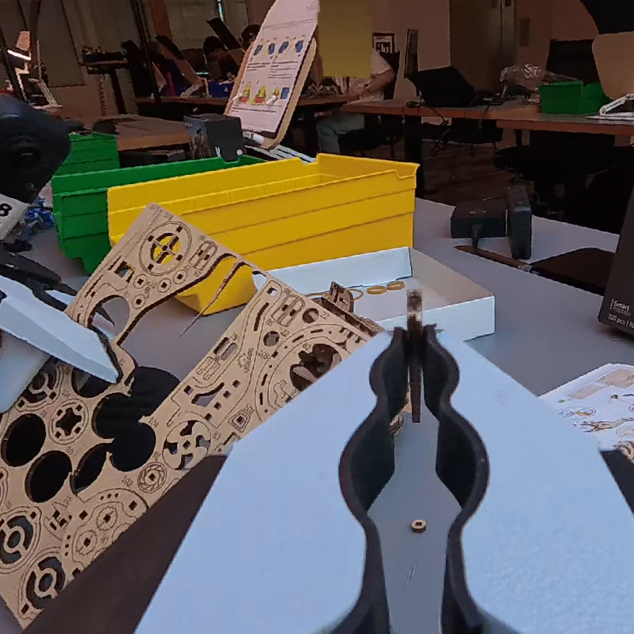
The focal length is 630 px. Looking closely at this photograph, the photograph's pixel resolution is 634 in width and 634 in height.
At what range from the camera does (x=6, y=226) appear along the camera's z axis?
42.2cm

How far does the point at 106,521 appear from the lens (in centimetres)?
27.6

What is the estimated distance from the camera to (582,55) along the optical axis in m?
3.29

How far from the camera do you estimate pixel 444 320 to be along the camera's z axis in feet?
1.63

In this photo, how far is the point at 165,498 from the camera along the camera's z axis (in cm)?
9.1
